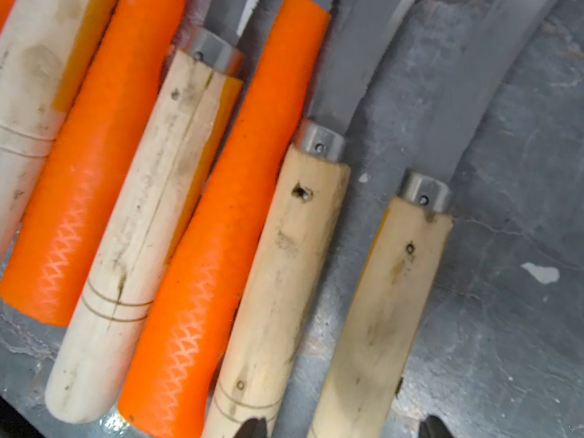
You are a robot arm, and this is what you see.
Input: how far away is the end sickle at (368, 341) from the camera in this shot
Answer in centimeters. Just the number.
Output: 11.3
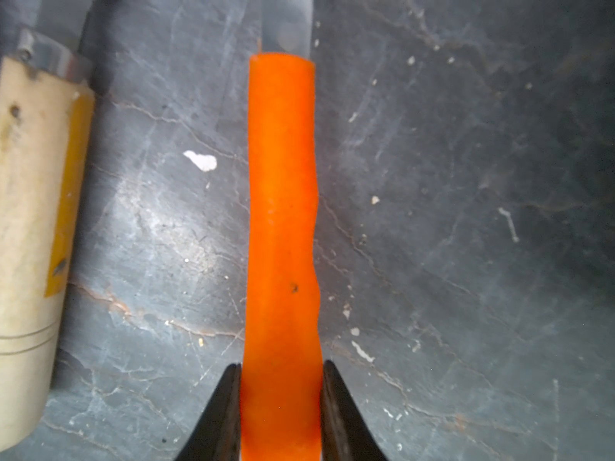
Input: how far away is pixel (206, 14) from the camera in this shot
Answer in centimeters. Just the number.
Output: 7.6
